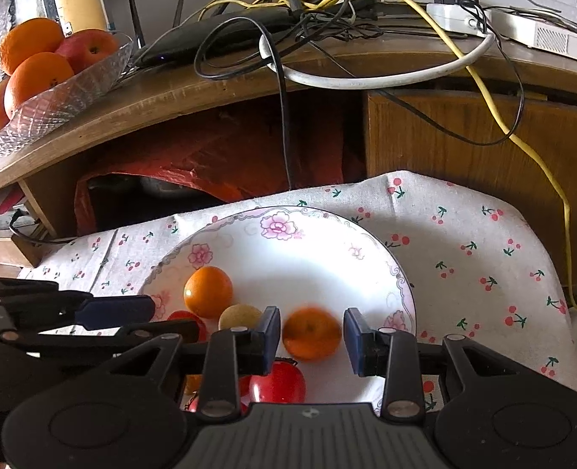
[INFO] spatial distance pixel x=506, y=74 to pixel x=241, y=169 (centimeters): 26.7
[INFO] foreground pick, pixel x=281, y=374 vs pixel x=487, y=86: pixel x=281, y=374
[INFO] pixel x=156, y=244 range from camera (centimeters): 28.8
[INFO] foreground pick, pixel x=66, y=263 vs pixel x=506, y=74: pixel x=506, y=74
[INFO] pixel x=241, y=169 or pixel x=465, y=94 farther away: pixel x=241, y=169
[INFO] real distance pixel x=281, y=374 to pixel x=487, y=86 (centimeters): 24.1
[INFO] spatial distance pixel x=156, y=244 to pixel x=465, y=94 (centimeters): 29.7
